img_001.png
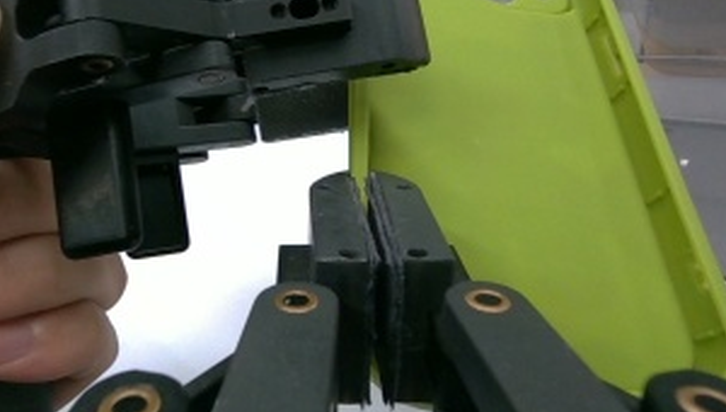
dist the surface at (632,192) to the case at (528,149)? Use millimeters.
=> about 35 millimetres
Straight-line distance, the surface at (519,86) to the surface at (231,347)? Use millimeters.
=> about 167 millimetres
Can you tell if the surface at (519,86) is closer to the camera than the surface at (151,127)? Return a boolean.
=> false
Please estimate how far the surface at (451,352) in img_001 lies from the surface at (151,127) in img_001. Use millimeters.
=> about 104 millimetres
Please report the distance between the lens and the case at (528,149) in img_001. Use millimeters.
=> about 175 millimetres
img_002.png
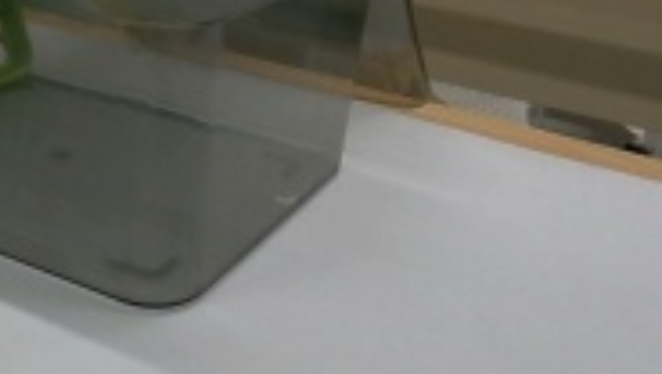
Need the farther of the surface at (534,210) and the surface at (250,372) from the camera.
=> the surface at (534,210)
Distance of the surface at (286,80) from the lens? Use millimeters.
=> about 285 millimetres
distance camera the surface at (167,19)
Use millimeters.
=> about 409 millimetres
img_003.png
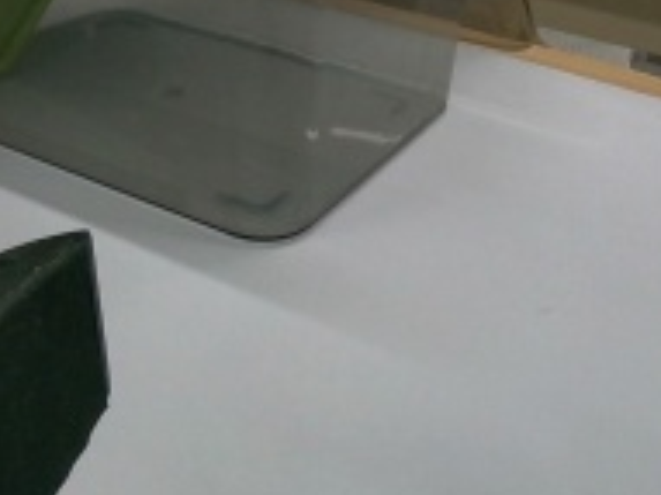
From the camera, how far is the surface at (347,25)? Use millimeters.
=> about 244 millimetres
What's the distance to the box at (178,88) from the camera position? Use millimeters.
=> about 248 millimetres
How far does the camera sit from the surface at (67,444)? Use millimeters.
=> about 85 millimetres
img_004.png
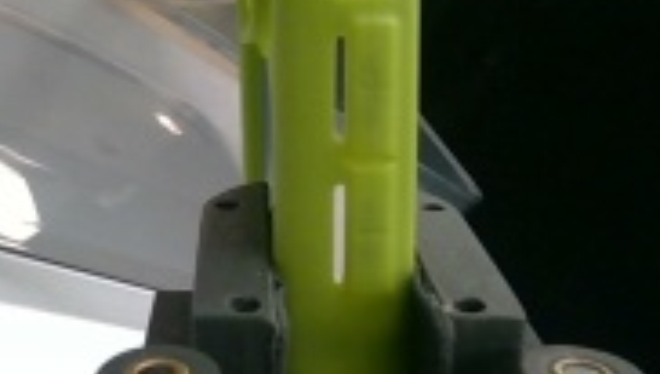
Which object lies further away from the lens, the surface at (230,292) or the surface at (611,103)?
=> the surface at (611,103)
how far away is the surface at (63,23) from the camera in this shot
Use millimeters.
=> about 385 millimetres
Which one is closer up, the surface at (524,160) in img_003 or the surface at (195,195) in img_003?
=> the surface at (195,195) in img_003
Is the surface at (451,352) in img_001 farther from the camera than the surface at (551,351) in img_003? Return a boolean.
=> false
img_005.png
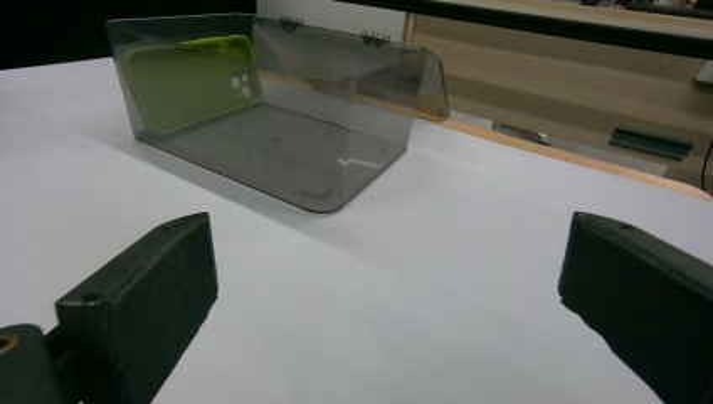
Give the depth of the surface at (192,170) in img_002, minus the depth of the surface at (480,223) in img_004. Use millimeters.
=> -1294 millimetres
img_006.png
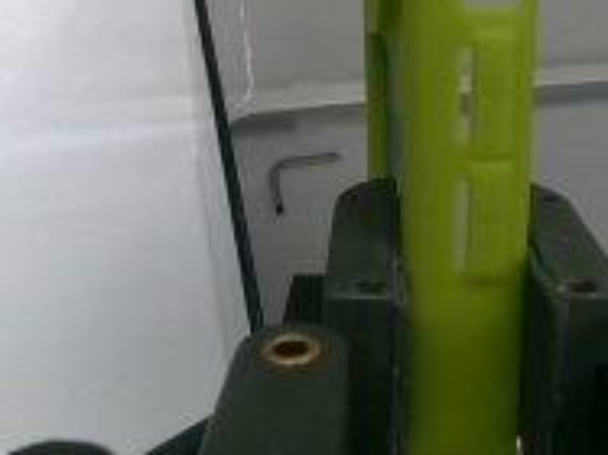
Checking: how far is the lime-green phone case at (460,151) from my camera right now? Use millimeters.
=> about 82 millimetres
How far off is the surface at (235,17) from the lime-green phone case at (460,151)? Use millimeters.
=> about 176 millimetres
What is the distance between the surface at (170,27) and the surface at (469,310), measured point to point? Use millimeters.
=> about 180 millimetres
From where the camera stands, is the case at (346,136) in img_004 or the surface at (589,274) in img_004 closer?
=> the case at (346,136) in img_004
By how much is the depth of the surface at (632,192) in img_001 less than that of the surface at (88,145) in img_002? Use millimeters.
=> 68 millimetres
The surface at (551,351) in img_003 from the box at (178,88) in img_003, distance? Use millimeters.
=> about 146 millimetres
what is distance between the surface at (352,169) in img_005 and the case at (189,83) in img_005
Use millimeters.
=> about 136 millimetres
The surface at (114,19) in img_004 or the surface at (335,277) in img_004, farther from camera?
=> the surface at (114,19) in img_004
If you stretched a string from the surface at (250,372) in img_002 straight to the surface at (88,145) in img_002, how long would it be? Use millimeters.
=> about 88 millimetres
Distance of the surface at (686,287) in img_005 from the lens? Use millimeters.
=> about 64 millimetres
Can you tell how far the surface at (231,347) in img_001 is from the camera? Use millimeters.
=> about 242 millimetres
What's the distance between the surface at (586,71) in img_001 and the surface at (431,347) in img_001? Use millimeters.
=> about 144 millimetres
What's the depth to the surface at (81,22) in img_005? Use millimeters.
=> about 988 millimetres
